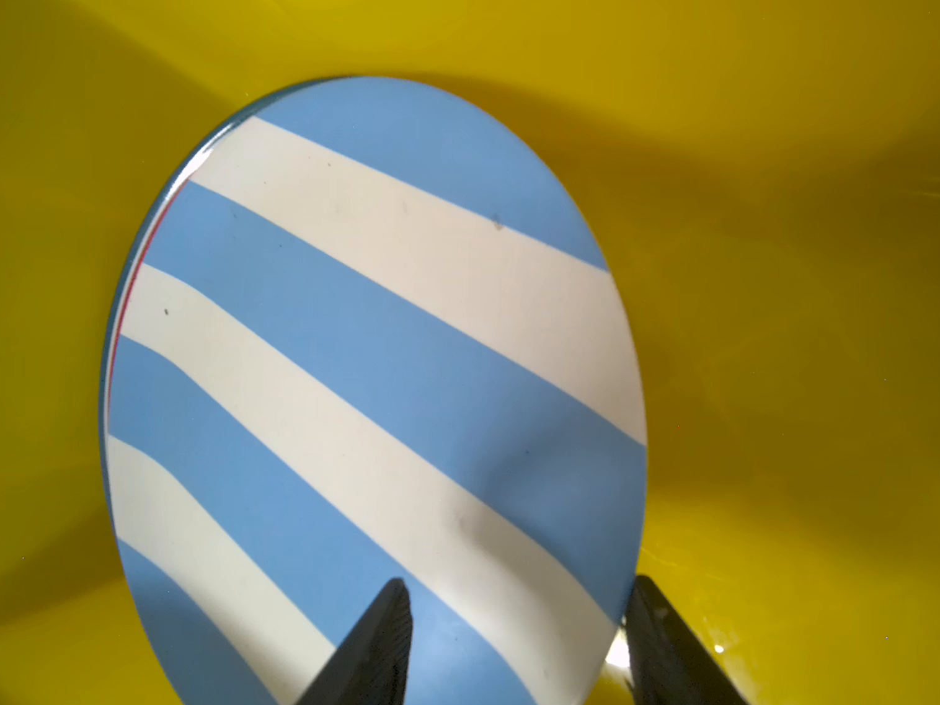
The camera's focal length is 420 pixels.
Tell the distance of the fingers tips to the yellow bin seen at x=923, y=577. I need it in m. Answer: 0.110
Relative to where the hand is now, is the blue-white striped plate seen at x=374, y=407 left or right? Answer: left
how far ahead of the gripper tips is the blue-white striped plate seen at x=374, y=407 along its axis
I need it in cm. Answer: 4.5
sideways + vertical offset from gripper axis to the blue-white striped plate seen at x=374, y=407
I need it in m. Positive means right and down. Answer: [-0.041, -0.020]
